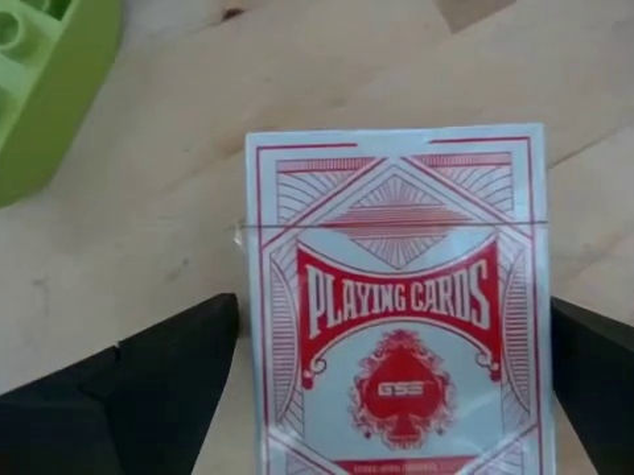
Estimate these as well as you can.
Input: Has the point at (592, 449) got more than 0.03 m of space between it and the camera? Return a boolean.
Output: true
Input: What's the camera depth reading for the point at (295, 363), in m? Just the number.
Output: 0.09
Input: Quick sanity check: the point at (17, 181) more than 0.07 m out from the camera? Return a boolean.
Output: true
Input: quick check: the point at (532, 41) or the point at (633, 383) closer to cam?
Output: point at (633, 383)
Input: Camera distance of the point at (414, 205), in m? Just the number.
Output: 0.09
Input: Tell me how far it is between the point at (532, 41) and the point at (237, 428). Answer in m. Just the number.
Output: 0.13
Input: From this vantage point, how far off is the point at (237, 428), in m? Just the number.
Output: 0.11
